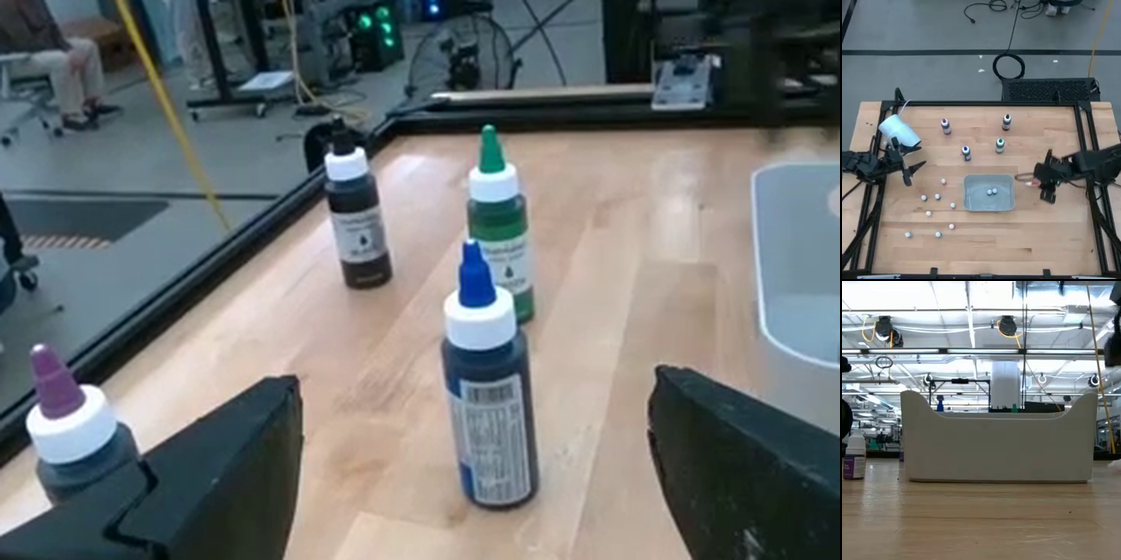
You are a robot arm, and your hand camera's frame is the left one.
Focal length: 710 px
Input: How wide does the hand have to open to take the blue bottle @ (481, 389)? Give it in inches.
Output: Around 1.3in, I'd say.
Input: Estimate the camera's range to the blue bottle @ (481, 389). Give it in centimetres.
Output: About 27.7cm from the camera.
